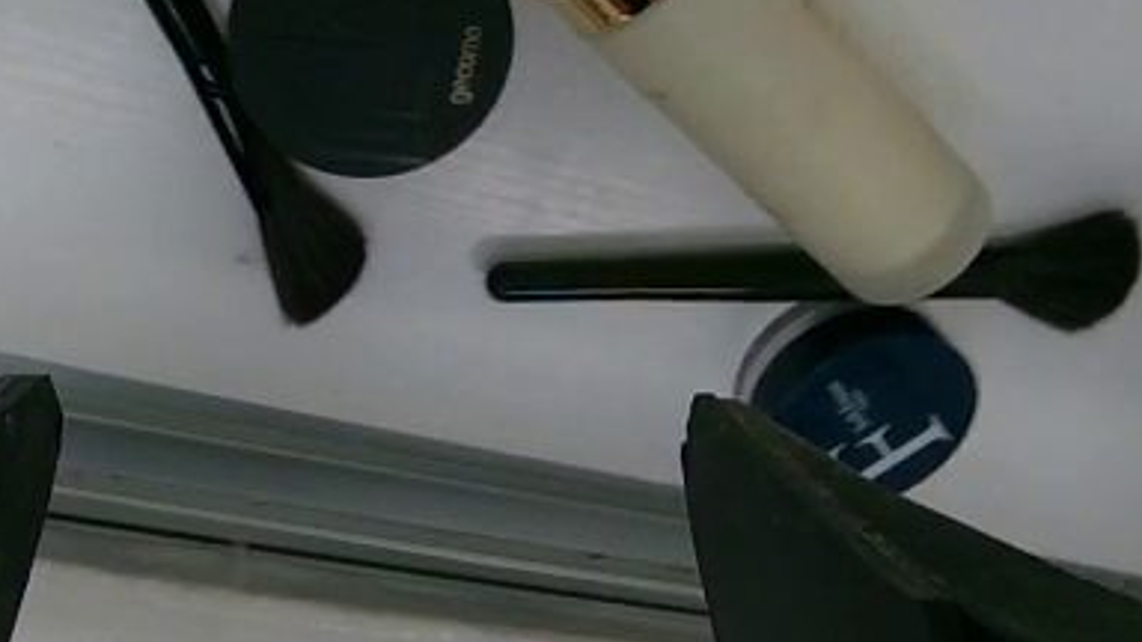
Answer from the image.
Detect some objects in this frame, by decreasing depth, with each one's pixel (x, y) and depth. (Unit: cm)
1. black makeup brush: [1075, 274], 33.2 cm
2. dark blue round jar: [884, 393], 32.4 cm

